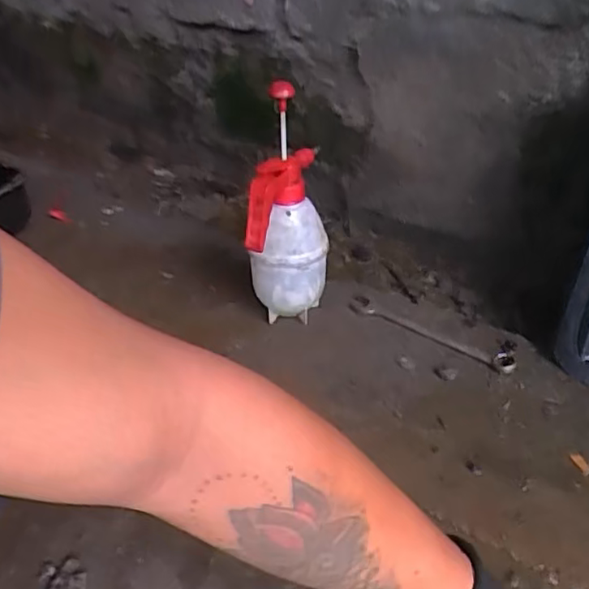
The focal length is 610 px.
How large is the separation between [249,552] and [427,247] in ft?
3.256

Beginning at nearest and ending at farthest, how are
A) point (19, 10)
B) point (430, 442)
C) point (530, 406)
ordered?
point (430, 442)
point (530, 406)
point (19, 10)

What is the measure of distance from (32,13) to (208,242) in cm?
89.0

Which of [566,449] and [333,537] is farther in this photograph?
[566,449]

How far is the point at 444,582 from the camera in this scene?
1.110 ft

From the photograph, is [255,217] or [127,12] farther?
[127,12]

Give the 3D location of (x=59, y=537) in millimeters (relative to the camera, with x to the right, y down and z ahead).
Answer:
(-241, 250, 626)

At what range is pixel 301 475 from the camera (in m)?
0.272

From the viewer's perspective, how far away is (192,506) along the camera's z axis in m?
0.266

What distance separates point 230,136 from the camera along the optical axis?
1387 millimetres

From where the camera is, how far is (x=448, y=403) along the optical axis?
793 millimetres

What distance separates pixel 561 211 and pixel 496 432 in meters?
0.543

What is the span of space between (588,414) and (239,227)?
757 millimetres

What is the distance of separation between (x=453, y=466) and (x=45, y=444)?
0.571 metres

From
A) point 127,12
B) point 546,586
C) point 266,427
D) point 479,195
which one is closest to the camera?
point 266,427

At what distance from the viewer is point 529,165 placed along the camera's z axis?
3.437 ft

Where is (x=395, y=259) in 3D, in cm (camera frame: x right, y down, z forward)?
(19.3, -6.7, 116.5)

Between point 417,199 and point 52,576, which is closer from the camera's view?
point 52,576

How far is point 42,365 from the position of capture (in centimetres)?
20.0

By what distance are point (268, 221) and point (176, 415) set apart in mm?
587

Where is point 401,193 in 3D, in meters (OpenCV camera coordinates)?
(0.200, -0.189, 1.141)

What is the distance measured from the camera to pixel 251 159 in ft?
4.525

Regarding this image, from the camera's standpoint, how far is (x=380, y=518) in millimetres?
308
